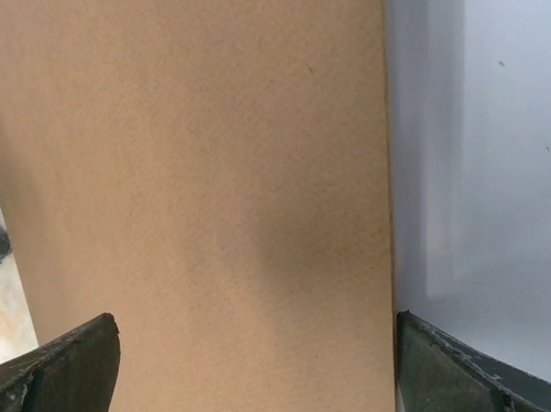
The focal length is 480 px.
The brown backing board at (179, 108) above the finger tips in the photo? Yes.
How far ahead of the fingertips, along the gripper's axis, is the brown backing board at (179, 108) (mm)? Roughly 82 millimeters.
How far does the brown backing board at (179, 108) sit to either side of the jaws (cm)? Best guess: 3.0 centimeters left.
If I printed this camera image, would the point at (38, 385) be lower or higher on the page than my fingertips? In the camera image, the point at (38, 385) appears lower than the fingertips.
